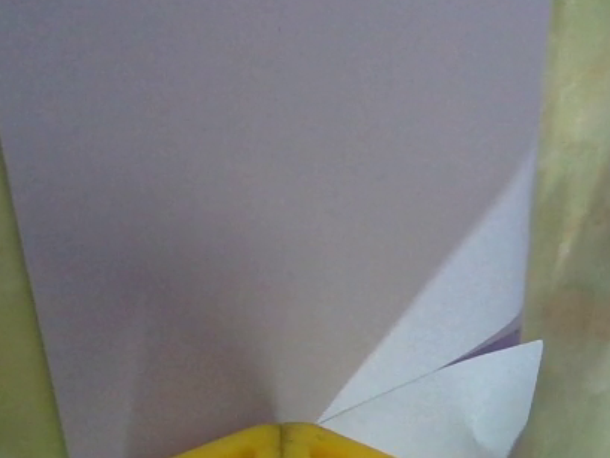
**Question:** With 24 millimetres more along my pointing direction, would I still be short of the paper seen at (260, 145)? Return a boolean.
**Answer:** False

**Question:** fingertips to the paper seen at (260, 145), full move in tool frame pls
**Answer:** Left 3 millimetres / up 42 millimetres / forward 11 millimetres

